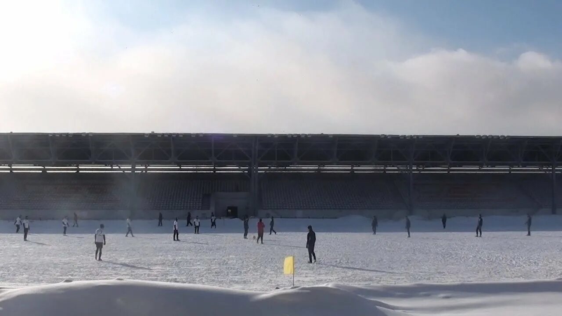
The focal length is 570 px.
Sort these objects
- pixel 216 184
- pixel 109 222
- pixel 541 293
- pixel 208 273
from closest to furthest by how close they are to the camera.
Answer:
1. pixel 541 293
2. pixel 208 273
3. pixel 109 222
4. pixel 216 184

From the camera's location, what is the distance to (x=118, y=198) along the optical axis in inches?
2096

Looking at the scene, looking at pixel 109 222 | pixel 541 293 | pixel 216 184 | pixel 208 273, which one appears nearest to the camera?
pixel 541 293

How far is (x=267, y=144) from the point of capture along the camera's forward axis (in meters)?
53.2

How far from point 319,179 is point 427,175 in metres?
11.5

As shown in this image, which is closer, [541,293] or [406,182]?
[541,293]

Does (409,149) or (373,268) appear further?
(409,149)

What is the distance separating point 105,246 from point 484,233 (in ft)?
82.0

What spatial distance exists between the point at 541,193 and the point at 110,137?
42802mm

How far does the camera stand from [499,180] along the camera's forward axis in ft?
195

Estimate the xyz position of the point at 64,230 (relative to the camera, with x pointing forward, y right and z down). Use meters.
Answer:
(38.53, -14.74, 4.95)

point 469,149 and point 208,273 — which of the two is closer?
point 208,273

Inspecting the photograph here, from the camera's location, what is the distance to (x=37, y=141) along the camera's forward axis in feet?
170

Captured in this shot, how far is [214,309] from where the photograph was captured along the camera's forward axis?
771cm

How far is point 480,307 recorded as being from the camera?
34.2 ft

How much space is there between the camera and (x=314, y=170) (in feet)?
194

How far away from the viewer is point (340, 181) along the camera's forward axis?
58.6 metres

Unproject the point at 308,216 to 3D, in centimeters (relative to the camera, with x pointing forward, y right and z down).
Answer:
(5181, 251, 533)

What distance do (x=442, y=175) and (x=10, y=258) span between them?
47.2 m

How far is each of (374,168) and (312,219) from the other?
493 inches

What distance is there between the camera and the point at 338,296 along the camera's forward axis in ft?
28.5

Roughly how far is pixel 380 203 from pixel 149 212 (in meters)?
21.9

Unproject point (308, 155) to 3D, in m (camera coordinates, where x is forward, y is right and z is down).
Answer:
(56.66, 2.79, -0.29)
